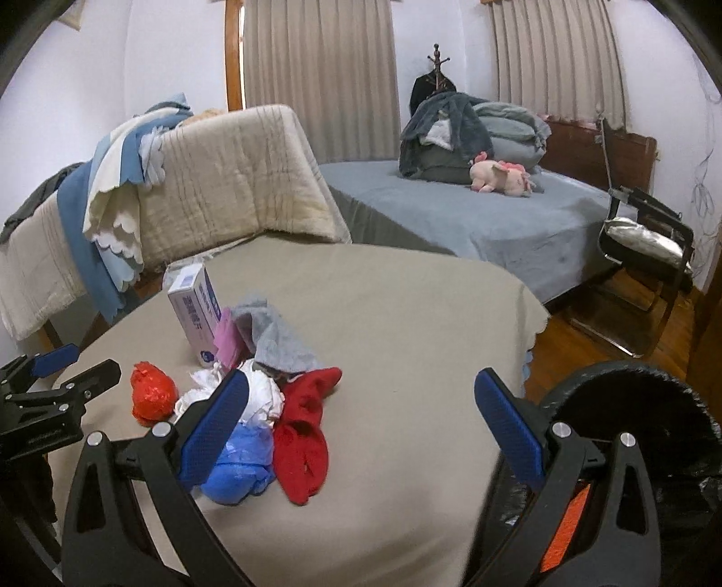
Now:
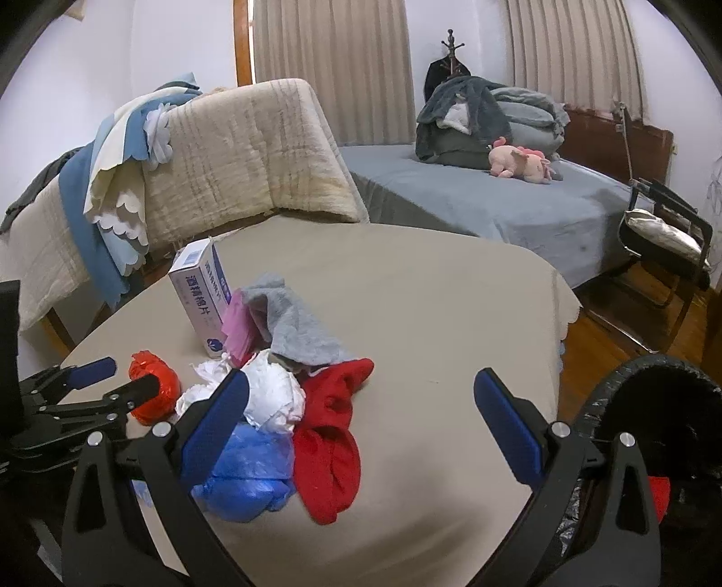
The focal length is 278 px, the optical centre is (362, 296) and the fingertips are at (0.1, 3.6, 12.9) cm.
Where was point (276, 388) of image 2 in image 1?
[258, 390]
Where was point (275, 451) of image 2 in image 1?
[258, 443]
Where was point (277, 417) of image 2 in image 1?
[259, 414]
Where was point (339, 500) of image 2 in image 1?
[311, 485]
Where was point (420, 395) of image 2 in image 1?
[384, 399]
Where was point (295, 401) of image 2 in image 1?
[274, 401]
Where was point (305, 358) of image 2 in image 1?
[283, 367]
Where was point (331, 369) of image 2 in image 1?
[306, 375]
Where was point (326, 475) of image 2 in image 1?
[300, 463]
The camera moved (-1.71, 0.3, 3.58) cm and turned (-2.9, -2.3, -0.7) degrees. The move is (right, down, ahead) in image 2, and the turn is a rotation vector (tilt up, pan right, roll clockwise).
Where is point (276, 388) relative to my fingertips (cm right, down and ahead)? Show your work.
Match in image 1: (258, 390)
Lens distortion: too large to triangulate
Estimated depth ≈ 15.4 cm
Right of the camera ≈ -5.2 cm
Down from the camera ≈ 5.5 cm
From the fingertips = (right, down, depth) - fingertips = (-5.2, 5.5, 15.4) - (0.1, 3.6, 12.9) = (-5.3, 1.9, 2.5) cm
Between the fingers? no
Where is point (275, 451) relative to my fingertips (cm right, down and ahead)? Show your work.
Match in image 1: (258, 443)
Lens distortion: too large to triangulate
Estimated depth ≈ 13.8 cm
Right of the camera ≈ -5.1 cm
Down from the camera ≈ 9.1 cm
From the fingertips = (right, down, depth) - fingertips = (-5.1, 9.1, 13.8) - (0.1, 3.6, 12.9) = (-5.2, 5.5, 0.9) cm
Between the fingers? no
